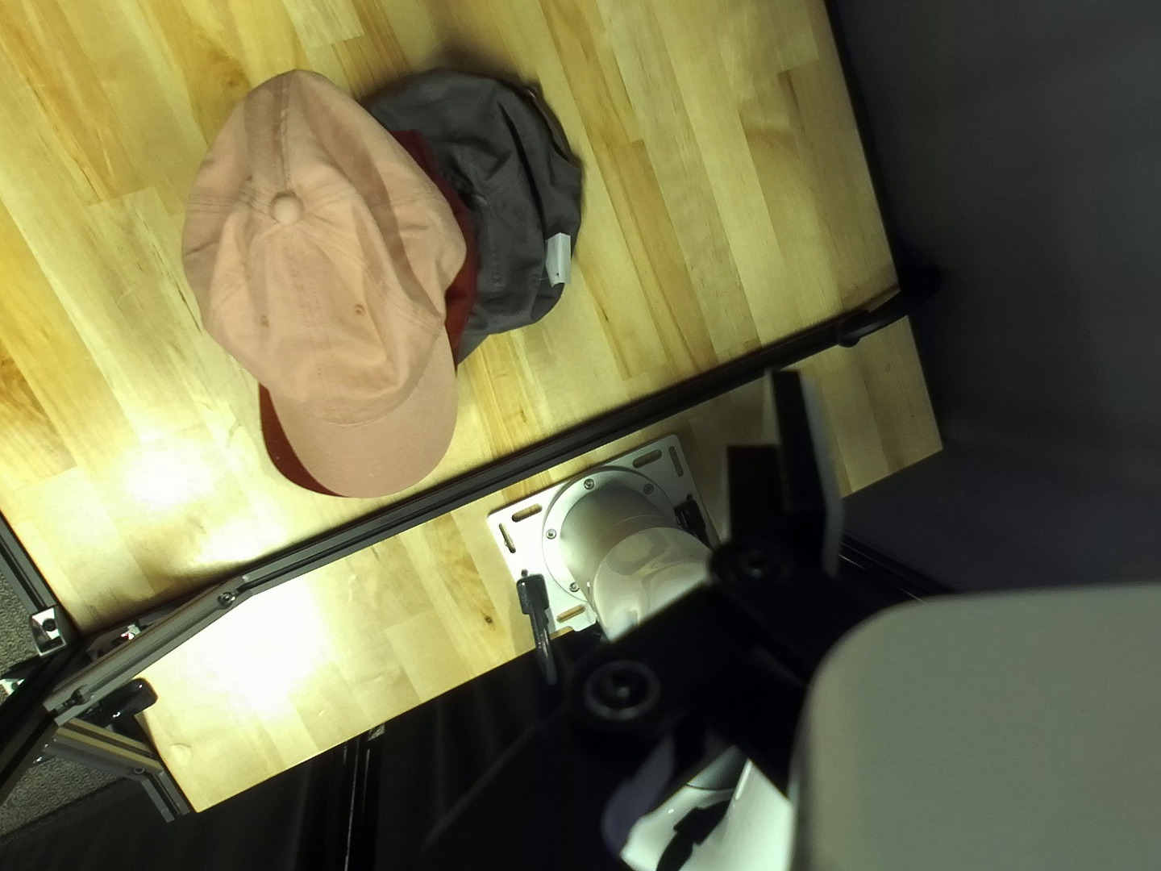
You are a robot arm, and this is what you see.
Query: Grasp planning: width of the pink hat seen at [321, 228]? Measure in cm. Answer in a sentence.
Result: Edge to edge, the pink hat seen at [321, 228] spans 16.6 cm.
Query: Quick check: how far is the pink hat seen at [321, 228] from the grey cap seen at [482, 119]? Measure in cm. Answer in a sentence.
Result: The grey cap seen at [482, 119] lies at a distance from the pink hat seen at [321, 228] of about 15.7 cm.
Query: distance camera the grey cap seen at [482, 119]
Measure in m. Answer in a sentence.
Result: Seen from the camera, the grey cap seen at [482, 119] lies at a depth of 0.613 m.
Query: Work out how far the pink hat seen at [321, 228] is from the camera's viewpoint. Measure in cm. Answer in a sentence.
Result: The pink hat seen at [321, 228] appears at a camera distance of 52.2 cm.
